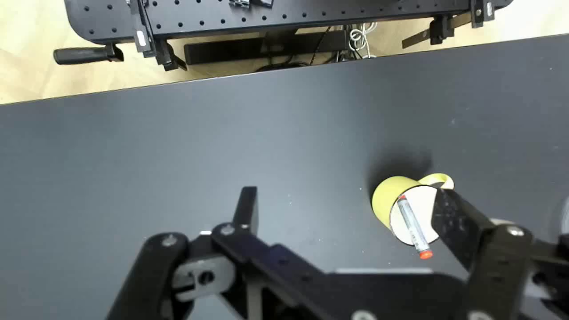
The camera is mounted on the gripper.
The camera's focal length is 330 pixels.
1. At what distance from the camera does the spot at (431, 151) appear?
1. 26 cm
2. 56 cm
2. 56 cm
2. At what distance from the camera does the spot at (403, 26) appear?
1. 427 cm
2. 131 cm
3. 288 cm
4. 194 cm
2. 131 cm
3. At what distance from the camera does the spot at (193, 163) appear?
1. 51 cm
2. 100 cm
1. 51 cm
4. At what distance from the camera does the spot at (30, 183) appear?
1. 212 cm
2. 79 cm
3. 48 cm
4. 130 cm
3. 48 cm
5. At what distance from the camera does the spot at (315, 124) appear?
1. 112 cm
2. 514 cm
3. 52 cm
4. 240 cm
3. 52 cm
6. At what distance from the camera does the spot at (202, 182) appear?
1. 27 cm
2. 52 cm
2. 52 cm
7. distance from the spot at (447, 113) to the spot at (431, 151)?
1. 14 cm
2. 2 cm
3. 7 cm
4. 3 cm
3. 7 cm
